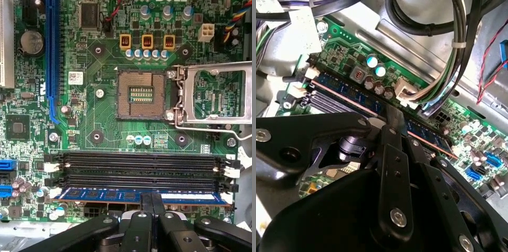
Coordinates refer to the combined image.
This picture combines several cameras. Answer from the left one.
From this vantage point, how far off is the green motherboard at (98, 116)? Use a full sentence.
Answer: From the viewpoint of this photo, the green motherboard at (98, 116) is 19.0 cm away.
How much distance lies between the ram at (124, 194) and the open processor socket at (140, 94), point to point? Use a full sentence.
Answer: The estimated distance from the open processor socket at (140, 94) to the ram at (124, 194) is 8.6 cm.
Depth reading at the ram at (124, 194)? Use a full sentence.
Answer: The range from the camera to the ram at (124, 194) is 17.9 cm.
